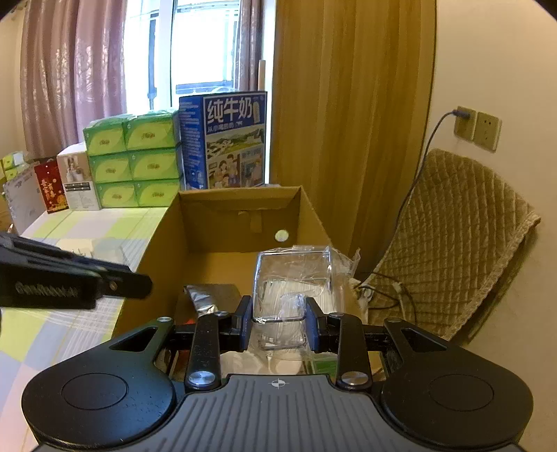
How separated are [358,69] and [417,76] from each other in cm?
20.6

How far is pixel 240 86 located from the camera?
1.247 meters

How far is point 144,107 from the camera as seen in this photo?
4.712 ft

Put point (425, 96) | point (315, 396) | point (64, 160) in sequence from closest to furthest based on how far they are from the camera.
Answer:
point (315, 396), point (64, 160), point (425, 96)

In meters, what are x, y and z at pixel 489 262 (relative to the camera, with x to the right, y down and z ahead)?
(0.446, 0.044, 0.414)

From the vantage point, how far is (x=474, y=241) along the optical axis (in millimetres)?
473

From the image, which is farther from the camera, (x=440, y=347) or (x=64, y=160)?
(x=64, y=160)

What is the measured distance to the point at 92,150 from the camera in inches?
20.43

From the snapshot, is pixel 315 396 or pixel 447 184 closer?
pixel 315 396

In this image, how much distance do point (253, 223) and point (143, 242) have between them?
0.255 m

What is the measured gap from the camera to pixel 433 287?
1.992 ft

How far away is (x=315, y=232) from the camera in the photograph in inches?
14.14

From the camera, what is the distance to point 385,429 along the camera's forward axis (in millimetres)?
39

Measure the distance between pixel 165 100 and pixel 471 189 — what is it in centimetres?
172.4

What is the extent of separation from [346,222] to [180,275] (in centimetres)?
63.0

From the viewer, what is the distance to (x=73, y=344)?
28.3 centimetres

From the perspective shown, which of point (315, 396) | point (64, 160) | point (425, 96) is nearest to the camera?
point (315, 396)

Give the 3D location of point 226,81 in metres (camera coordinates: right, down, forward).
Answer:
(-0.590, -1.838, 2.560)

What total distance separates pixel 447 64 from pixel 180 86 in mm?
2615

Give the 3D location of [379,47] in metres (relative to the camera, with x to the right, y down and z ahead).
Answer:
(0.293, -0.556, 0.551)

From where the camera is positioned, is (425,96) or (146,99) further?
(146,99)

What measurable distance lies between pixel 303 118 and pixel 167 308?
23.48 inches

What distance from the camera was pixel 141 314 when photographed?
9.35 inches
